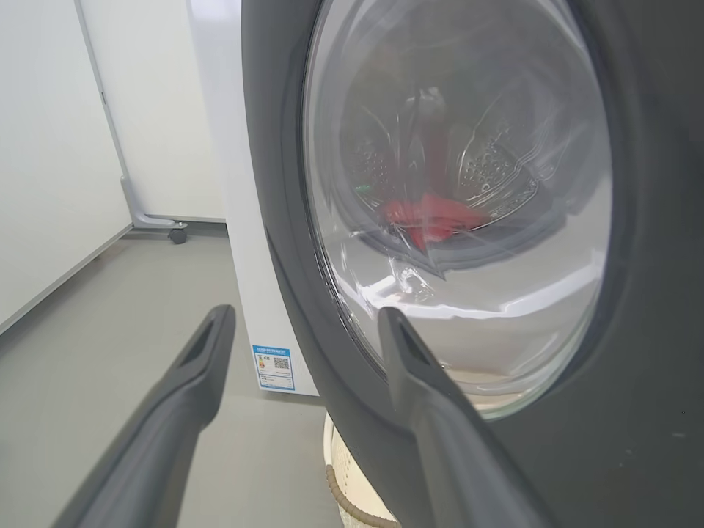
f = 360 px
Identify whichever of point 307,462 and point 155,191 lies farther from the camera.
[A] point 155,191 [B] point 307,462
[A]

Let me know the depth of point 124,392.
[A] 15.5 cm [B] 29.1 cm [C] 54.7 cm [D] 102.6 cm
[C]

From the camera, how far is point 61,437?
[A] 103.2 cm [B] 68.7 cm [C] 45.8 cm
[C]

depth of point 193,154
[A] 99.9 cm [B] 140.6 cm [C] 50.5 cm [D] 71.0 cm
[A]

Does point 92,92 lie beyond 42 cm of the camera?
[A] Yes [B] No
[A]

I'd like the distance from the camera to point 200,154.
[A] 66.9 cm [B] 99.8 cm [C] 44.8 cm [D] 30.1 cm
[B]

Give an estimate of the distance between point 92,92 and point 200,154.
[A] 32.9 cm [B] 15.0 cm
[A]

